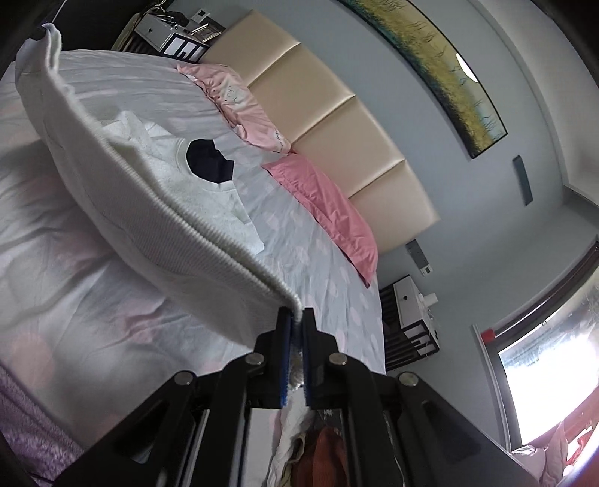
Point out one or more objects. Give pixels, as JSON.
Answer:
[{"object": "sweatshirt", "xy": [157, 157]}]

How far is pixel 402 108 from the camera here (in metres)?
1.053

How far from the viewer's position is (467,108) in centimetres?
91.5

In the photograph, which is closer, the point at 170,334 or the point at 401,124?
the point at 170,334

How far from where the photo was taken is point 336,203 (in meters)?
1.026

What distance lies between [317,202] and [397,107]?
805 mm

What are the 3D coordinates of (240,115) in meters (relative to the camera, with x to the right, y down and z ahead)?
(-0.262, -0.626, 0.904)

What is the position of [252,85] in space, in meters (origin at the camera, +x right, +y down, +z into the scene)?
(-0.265, -0.978, 1.079)

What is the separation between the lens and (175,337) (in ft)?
0.935

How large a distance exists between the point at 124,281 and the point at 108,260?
1.63 inches

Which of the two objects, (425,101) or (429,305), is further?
(429,305)

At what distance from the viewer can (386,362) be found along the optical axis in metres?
1.425

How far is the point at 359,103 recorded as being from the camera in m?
1.053

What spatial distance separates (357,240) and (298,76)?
3.183 feet

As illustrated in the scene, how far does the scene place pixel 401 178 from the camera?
1196 mm

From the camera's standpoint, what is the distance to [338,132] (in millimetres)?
1144

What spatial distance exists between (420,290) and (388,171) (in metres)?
1.006

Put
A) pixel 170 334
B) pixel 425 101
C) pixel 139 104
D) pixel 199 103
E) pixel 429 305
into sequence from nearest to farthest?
pixel 170 334 < pixel 139 104 < pixel 199 103 < pixel 425 101 < pixel 429 305
